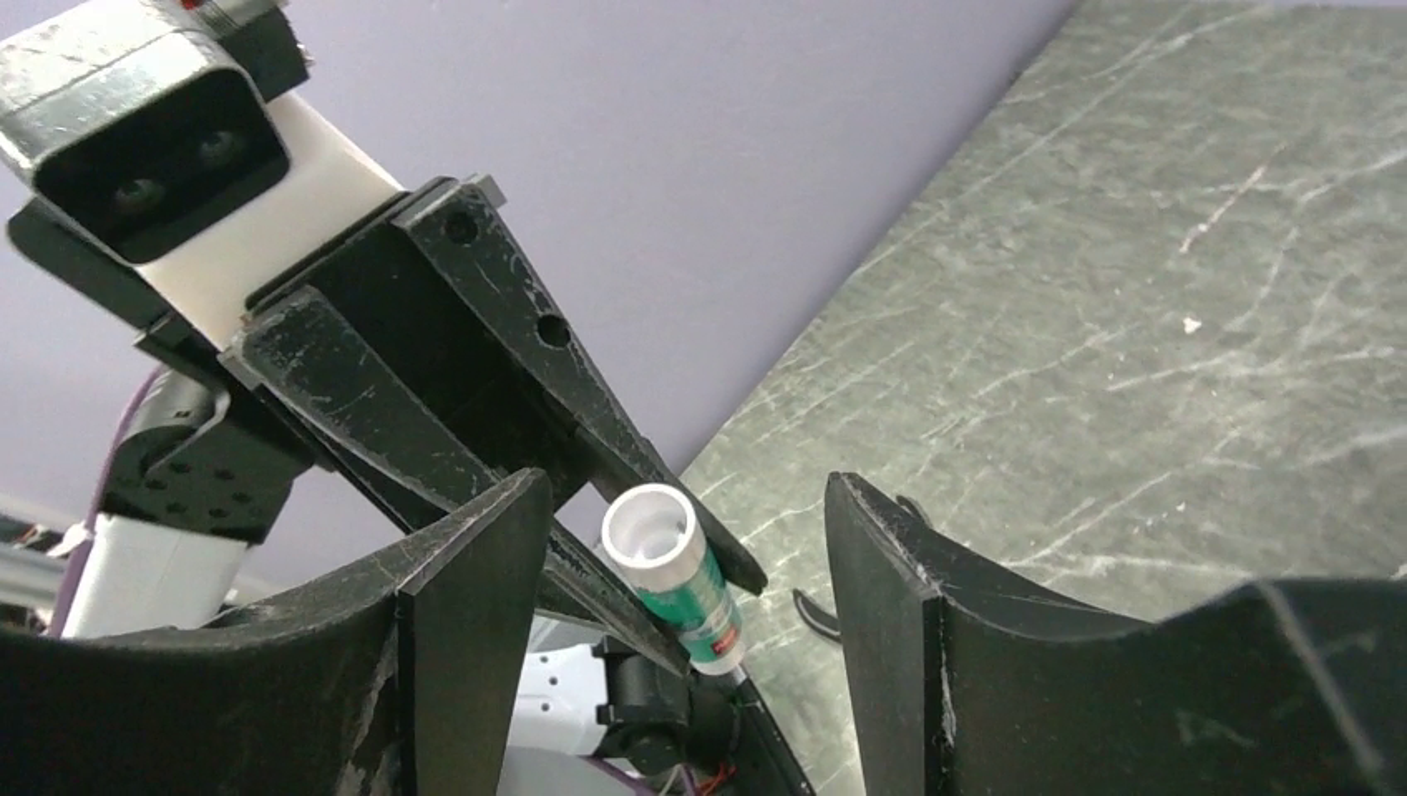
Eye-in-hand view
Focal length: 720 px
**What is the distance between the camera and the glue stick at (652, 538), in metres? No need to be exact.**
The glue stick at (652, 538) has a depth from the camera of 0.15 m.

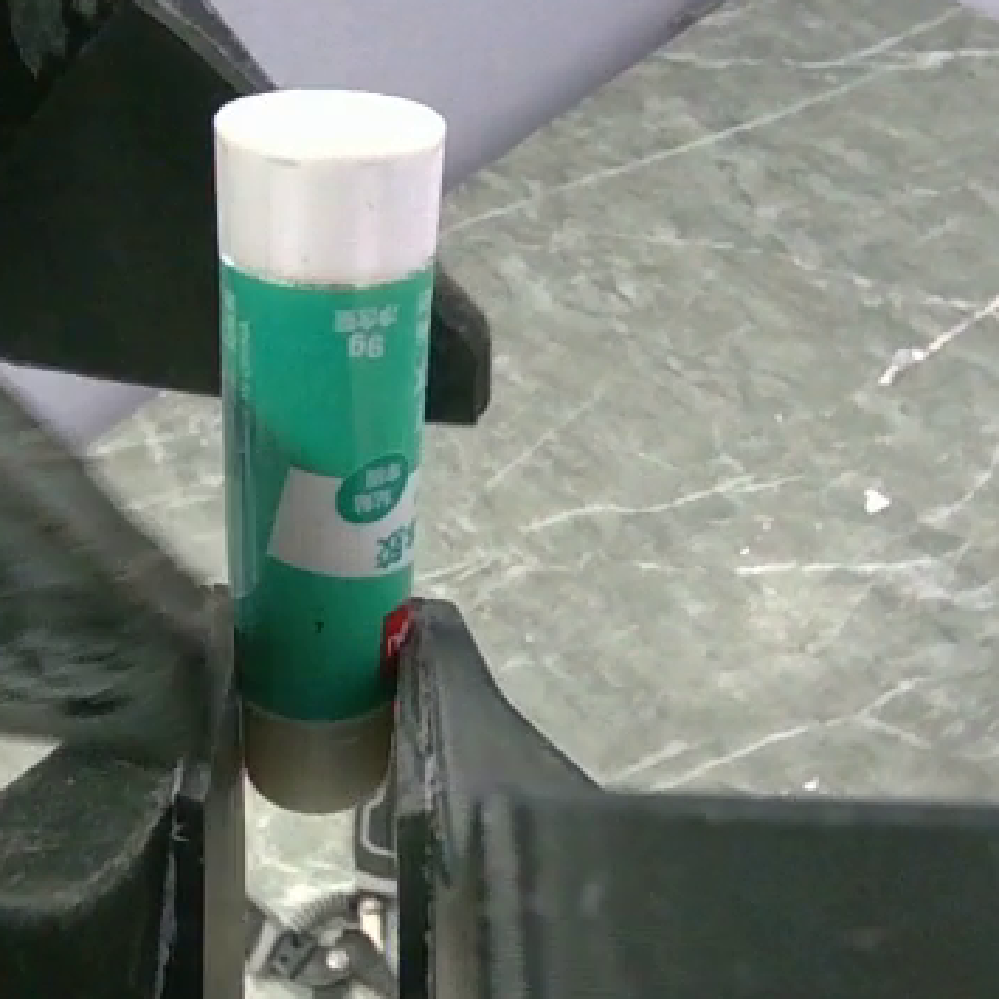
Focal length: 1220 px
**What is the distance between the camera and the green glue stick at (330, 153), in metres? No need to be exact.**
The green glue stick at (330, 153) has a depth from the camera of 0.10 m.

